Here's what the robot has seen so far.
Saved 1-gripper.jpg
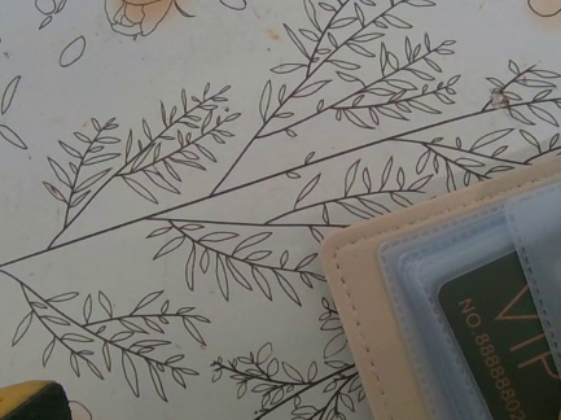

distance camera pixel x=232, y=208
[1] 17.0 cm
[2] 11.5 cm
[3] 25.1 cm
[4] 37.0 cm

[2] 11.5 cm

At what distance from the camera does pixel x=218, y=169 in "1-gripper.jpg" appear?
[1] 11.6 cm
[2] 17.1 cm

[1] 11.6 cm

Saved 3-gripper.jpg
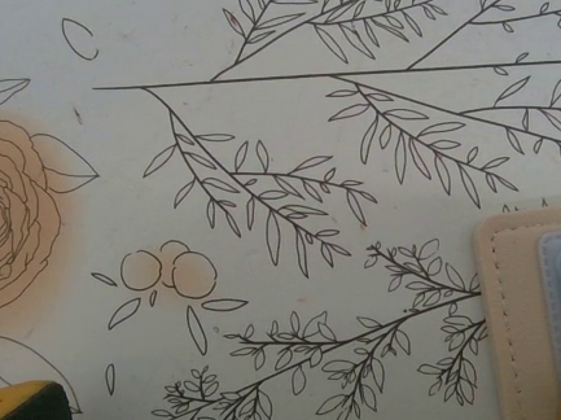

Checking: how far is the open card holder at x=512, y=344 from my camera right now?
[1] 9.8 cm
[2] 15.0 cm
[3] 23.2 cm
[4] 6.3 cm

[1] 9.8 cm

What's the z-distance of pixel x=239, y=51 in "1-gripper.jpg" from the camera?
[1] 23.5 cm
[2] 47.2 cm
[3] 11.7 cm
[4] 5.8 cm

[3] 11.7 cm

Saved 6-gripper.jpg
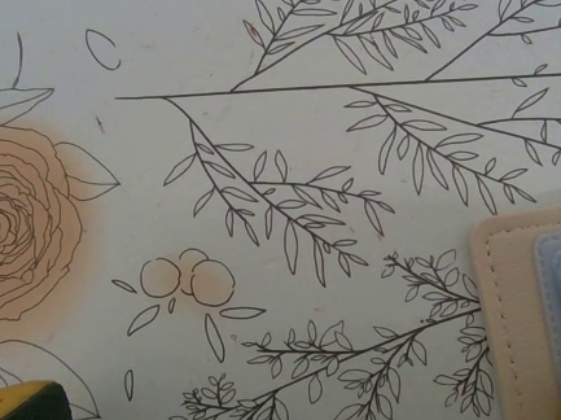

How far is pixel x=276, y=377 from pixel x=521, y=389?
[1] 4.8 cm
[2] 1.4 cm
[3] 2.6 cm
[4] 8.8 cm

[1] 4.8 cm

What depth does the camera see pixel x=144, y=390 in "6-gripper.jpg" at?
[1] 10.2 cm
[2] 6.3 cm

[1] 10.2 cm

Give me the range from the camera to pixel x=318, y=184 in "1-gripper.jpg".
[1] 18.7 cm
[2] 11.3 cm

[2] 11.3 cm

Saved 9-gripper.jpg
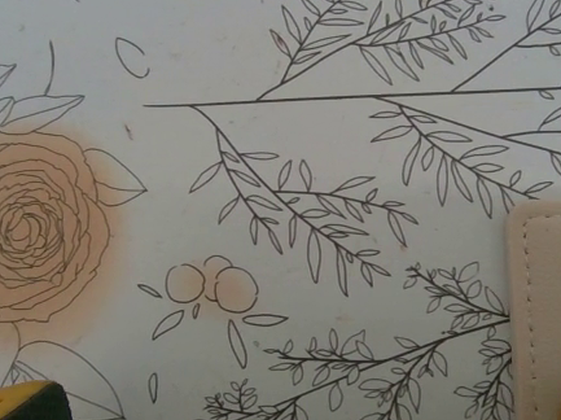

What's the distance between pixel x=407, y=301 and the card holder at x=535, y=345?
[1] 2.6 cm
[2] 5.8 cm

[1] 2.6 cm

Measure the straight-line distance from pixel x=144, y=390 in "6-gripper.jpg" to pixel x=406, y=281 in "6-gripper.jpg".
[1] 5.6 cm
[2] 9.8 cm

[1] 5.6 cm

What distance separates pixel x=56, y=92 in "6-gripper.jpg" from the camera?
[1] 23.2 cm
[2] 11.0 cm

[2] 11.0 cm

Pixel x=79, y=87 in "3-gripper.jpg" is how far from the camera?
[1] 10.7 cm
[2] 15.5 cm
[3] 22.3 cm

[1] 10.7 cm

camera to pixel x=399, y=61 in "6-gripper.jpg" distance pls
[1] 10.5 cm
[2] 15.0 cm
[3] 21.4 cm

[1] 10.5 cm

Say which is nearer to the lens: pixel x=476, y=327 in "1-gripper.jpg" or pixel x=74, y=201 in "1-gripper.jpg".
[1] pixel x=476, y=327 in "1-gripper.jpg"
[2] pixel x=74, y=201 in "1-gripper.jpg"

[1] pixel x=476, y=327 in "1-gripper.jpg"

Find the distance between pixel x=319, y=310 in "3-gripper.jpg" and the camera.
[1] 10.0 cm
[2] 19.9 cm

[1] 10.0 cm

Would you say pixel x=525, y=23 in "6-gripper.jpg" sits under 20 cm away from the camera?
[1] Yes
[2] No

[1] Yes

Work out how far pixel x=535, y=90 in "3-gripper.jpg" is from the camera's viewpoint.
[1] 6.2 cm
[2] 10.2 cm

[2] 10.2 cm

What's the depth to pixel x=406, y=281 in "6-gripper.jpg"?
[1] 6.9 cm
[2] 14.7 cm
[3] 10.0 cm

[3] 10.0 cm

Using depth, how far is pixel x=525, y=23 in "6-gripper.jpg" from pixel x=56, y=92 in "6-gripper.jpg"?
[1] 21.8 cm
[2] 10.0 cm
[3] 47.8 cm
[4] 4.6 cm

[2] 10.0 cm

